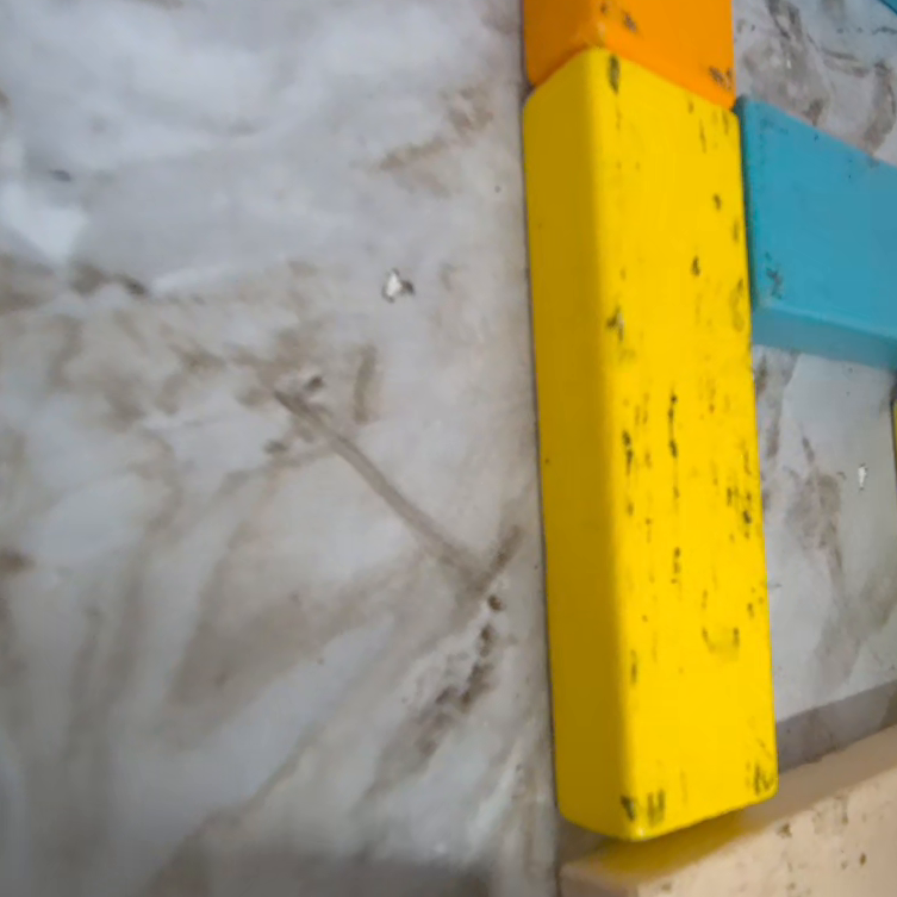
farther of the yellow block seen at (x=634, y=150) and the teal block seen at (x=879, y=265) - the teal block
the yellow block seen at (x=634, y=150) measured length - 0.09m
